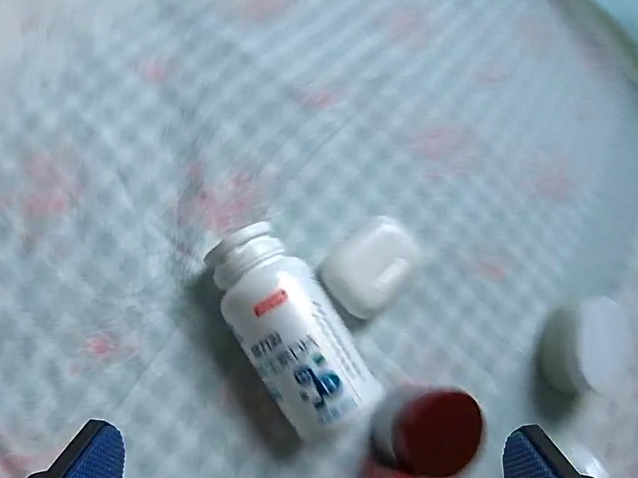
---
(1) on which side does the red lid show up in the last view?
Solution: right
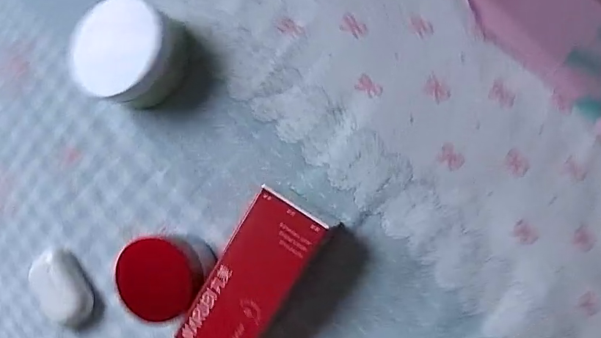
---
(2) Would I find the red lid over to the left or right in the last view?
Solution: left
